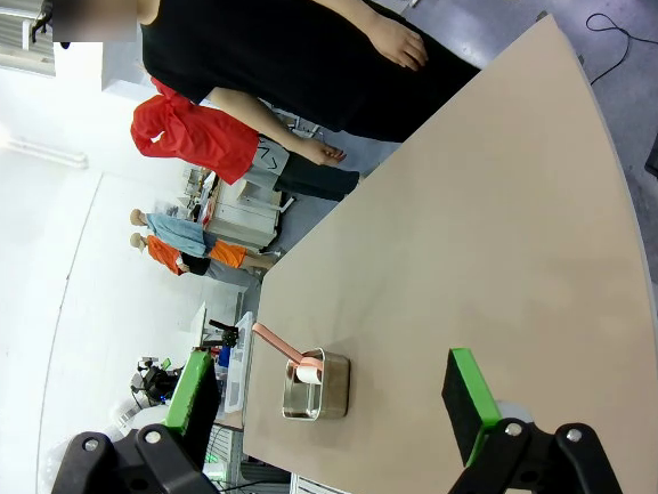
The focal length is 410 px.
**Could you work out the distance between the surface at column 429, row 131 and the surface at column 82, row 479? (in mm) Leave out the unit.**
667

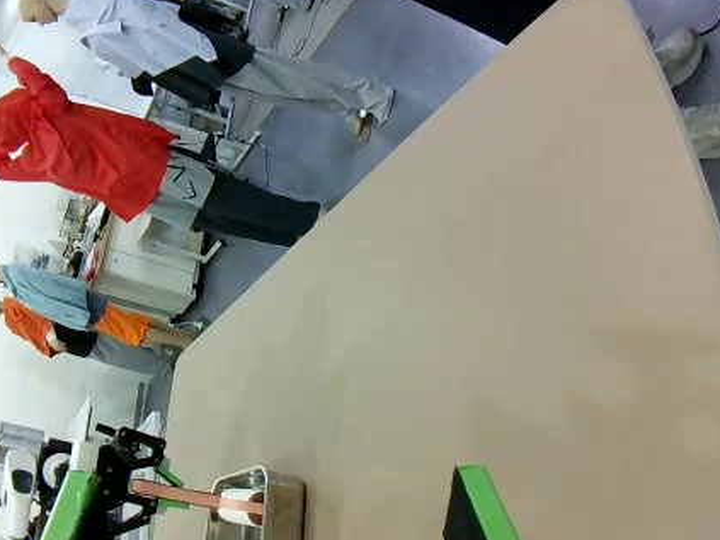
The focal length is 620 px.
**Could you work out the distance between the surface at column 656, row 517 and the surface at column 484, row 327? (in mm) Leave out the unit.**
227

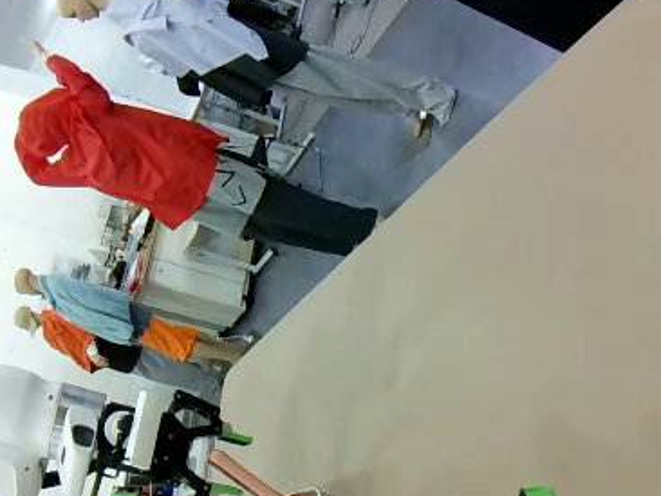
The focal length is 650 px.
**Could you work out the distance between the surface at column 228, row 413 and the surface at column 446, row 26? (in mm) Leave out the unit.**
2307

